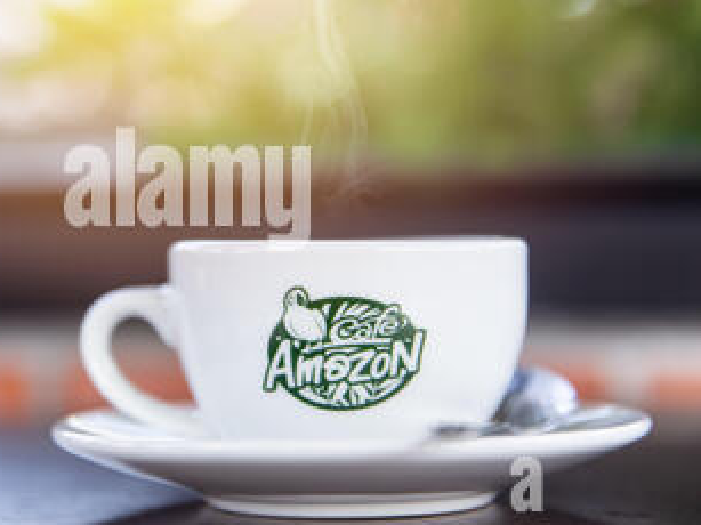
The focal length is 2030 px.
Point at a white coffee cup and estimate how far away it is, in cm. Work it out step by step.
Position in the image: (327, 334)
Opposite edges: (81, 348), (524, 325)
Size in pixels = √((524 - 81)² + (348 - 325)²) = 444 px
Actual size ≈ 11.4 cm
Distance from the camera = focal length × actual size / size in pixels = 2030 × 11.4 / 444 = 52.1 cm
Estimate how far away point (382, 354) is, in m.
0.515
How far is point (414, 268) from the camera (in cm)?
51.8
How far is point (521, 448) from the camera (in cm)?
47.3
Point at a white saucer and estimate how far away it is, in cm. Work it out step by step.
Position in the image: (345, 464)
Opposite edges: (62, 446), (647, 432)
Size in pixels = √((647 - 62)² + (446 - 432)²) = 585 px
Actual size ≈ 13.7 cm
Distance from the camera = focal length × actual size / size in pixels = 2030 × 13.7 / 585 = 47.5 cm
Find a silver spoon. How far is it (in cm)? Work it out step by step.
Position in the image: (526, 407)
Opposite edges: (439, 434), (574, 389)
Size in pixels = √((574 - 439)² + (434 - 389)²) = 142 px
Actual size ≈ 3.9 cm
Distance from the camera = focal length × actual size / size in pixels = 2030 × 3.9 / 142 = 55.8 cm
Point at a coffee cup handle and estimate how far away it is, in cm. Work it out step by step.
Position in the image: (108, 366)
Opposite edges: (113, 291), (154, 425)
Size in pixels = √((154 - 113)² + (425 - 291)²) = 140 px
Actual size ≈ 4.0 cm
Distance from the camera = focal length × actual size / size in pixels = 2030 × 4.0 / 140 = 58.0 cm
